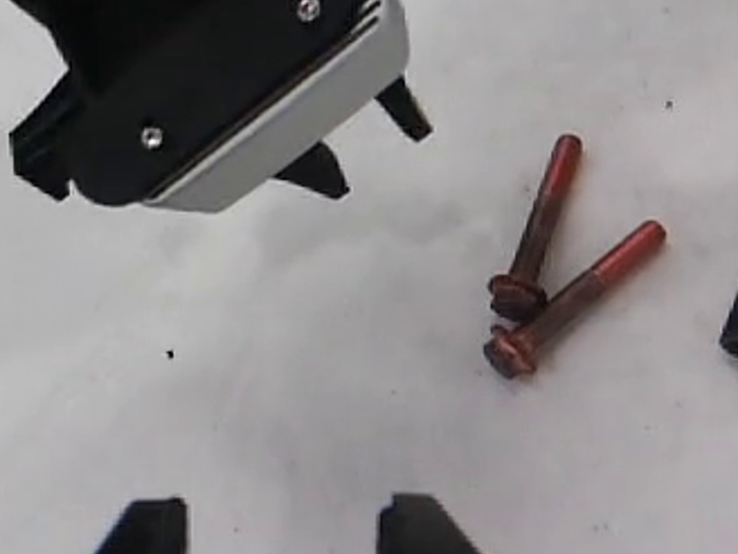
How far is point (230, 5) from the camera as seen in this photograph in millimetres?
226

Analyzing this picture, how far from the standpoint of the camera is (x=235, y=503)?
38.2 cm

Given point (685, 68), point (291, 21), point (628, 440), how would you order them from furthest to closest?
point (685, 68) > point (628, 440) > point (291, 21)

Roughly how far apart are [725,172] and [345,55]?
20.9 centimetres

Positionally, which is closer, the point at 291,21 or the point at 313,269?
the point at 291,21

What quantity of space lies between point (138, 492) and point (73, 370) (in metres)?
0.059

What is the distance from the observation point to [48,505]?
400 mm

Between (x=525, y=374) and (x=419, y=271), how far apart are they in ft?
0.182

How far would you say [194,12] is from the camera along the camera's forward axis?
0.231m

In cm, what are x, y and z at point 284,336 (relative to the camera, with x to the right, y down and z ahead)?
(-3.1, 2.2, 40.5)

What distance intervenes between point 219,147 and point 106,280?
0.221 meters

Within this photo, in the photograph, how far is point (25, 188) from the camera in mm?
465

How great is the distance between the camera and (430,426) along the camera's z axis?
377mm

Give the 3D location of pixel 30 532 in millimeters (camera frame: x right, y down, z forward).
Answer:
(-124, 94, 397)

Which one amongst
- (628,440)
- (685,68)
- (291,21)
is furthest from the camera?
(685,68)

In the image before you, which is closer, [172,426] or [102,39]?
[102,39]

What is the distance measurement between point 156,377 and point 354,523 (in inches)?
3.81

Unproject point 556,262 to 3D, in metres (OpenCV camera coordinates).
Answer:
(0.065, -0.005, 0.391)

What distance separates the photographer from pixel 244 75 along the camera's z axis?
0.225 meters

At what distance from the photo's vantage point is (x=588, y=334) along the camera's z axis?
0.377 metres

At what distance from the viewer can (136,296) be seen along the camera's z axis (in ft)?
1.405

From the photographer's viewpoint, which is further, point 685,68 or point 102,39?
point 685,68

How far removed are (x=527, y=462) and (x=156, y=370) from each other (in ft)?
0.466
